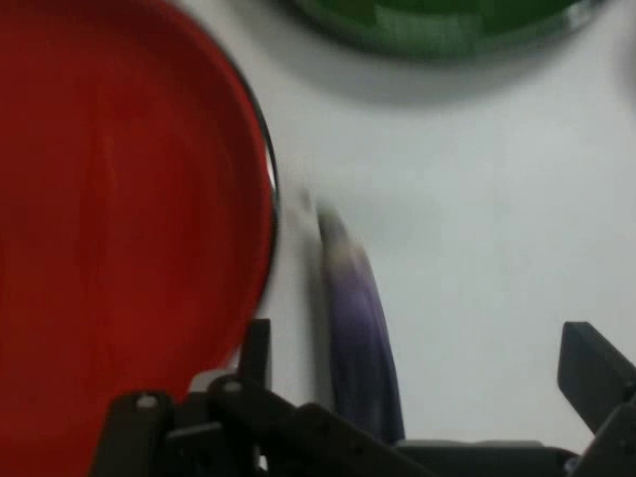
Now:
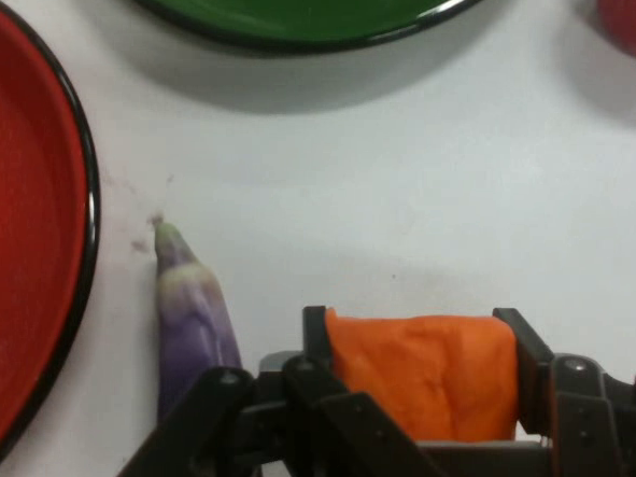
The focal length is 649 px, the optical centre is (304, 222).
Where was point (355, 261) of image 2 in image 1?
[467, 235]
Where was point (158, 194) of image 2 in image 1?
[305, 173]
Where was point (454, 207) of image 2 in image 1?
[549, 194]
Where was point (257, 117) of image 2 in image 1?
[386, 111]
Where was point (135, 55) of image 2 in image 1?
[282, 52]
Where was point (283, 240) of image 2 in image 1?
[408, 215]
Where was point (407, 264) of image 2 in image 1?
[509, 239]
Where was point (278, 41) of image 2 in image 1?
[414, 51]
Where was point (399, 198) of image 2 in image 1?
[504, 185]
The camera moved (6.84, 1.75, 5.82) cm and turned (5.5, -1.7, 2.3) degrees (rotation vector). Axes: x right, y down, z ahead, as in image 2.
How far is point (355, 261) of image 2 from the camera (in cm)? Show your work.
Same point in image 1: (467, 235)
Lens distortion: small
Corrected for the turn = (467, 235) rotated by (-5.5, 1.7, -2.3) degrees = (490, 291)
Parallax in x = 490 − 355 = 135 px
Pixels from centre = 490 − 304 = 186 px
Depth = (focal length × move right − pixels from centre × move ahead) / parallax = (649 × 6.84 − 186 × 5.82) / 135 = (4439.16 − 1082.52) / 135 = 3356.64 / 135 = 24.9 cm
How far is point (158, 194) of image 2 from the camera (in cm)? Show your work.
Same point in image 1: (305, 173)
Lens distortion: small
Corrected for the turn = (305, 173) rotated by (-5.5, 1.7, -2.3) degrees = (324, 235)
Parallax in x = 324 − 158 = 166 px
Pixels from centre = 324 − 304 = 20 px
Depth = (focal length × move right − pixels from centre × move ahead) / parallax = (649 × 6.84 − 20 × 5.82) / 166 = (4439.16 − 116.4) / 166 = 4322.76 / 166 = 26.0 cm
